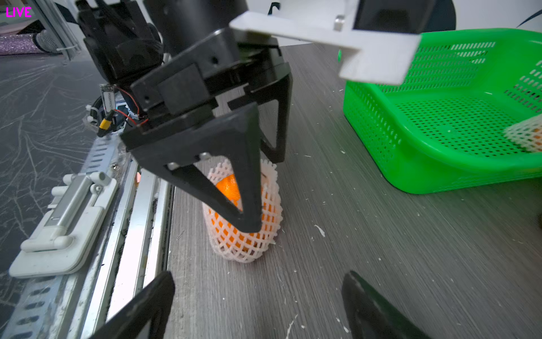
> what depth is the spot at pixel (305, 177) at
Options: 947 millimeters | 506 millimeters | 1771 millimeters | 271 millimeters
271 millimeters
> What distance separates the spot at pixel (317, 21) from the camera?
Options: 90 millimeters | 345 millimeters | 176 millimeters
90 millimeters
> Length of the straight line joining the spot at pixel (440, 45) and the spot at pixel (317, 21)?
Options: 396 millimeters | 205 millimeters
396 millimeters
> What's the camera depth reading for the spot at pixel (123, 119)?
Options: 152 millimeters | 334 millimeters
334 millimeters
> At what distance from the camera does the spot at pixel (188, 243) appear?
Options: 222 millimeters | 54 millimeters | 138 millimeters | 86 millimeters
222 millimeters
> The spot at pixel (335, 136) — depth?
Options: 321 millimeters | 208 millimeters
321 millimeters
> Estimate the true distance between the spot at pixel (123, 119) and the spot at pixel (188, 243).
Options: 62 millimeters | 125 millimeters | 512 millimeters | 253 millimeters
253 millimeters
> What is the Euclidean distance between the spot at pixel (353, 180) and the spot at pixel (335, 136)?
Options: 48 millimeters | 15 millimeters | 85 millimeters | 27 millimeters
85 millimeters
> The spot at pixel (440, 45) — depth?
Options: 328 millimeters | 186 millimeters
328 millimeters
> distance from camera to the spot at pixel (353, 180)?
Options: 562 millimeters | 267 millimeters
267 millimeters
